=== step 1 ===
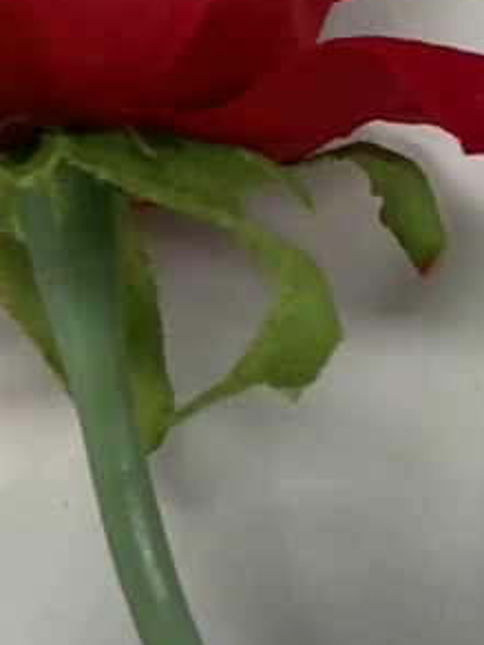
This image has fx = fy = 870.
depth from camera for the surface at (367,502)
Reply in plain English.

It's about 117mm away.

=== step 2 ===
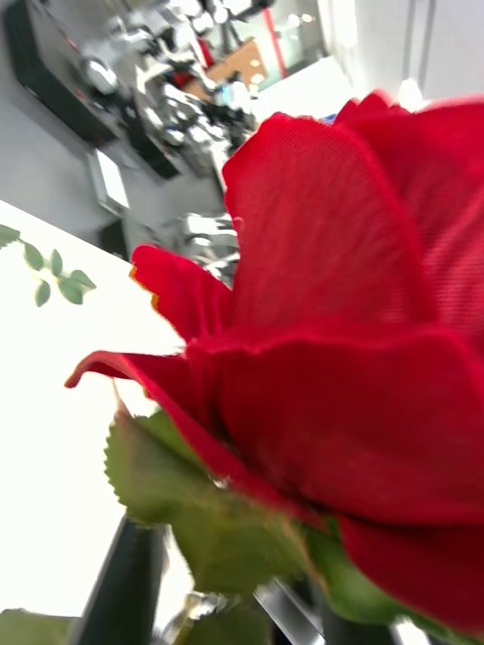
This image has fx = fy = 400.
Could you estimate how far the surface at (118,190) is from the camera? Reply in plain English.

Close to 2625mm.

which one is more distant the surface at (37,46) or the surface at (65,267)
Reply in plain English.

The surface at (37,46) is more distant.

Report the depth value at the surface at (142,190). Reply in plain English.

It's about 3271mm away.

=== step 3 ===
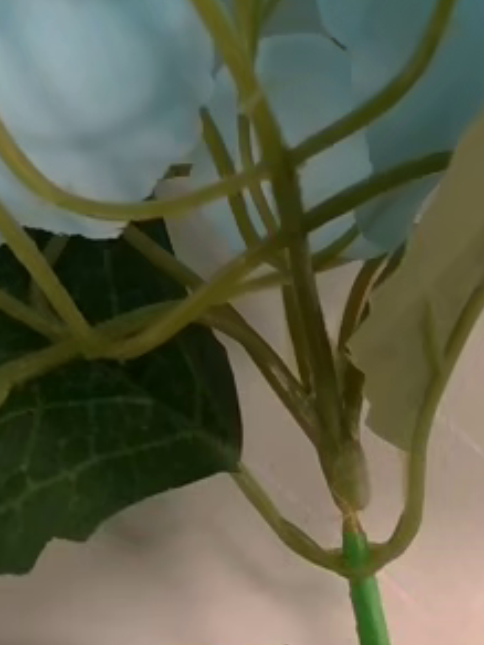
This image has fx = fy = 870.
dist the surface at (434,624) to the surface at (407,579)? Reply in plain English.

Best guess: 8mm.

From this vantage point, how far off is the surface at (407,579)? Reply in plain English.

135mm from the camera.

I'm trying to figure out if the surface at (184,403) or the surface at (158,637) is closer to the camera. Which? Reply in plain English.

The surface at (184,403) is closer.

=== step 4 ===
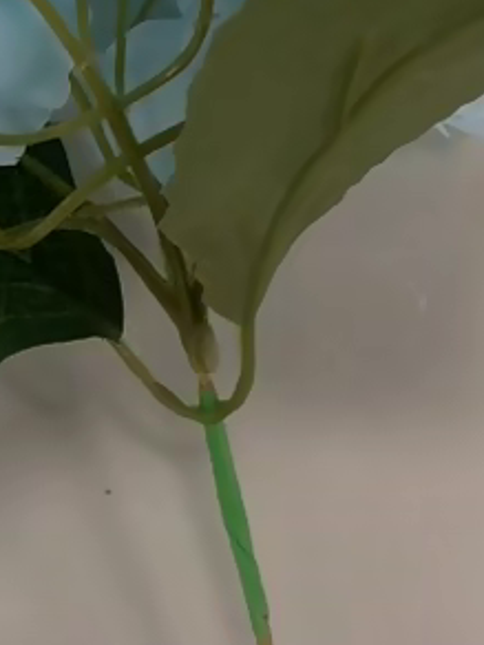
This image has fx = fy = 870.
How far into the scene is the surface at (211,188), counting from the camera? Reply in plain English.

Roughly 107mm.

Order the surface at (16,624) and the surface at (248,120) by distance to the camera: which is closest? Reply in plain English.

That would be the surface at (248,120).

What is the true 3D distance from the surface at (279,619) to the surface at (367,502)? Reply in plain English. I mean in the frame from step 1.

I get 19mm.

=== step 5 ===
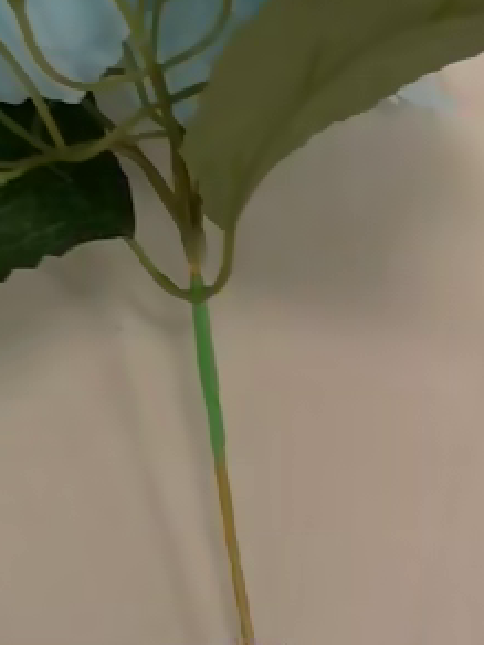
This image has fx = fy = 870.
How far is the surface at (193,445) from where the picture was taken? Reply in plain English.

The surface at (193,445) sits about 219mm away.

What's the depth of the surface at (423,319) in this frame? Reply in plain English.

244mm from the camera.

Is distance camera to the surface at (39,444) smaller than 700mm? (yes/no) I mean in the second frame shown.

yes

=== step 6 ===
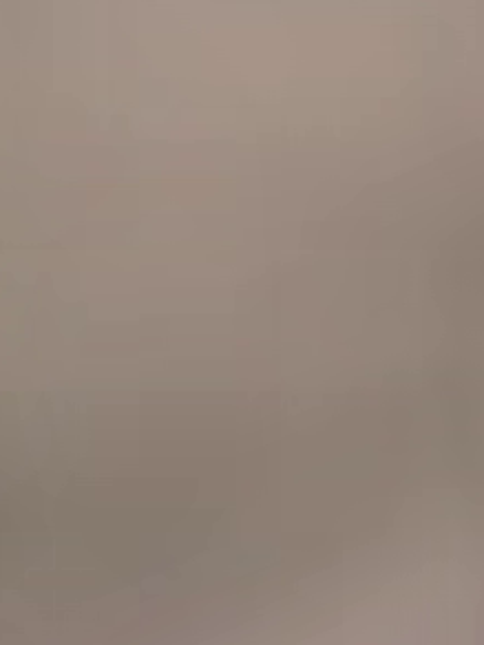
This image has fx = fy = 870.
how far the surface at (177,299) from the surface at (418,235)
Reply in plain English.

Approximately 205mm.

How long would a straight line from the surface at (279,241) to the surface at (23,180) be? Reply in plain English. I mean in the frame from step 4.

About 40mm.

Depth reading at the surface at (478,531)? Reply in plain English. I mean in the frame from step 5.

Roughly 257mm from the viewpoint.

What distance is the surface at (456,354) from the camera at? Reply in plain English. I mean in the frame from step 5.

Estimated at 250mm.

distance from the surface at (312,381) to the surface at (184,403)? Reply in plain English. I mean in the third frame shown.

About 14mm.

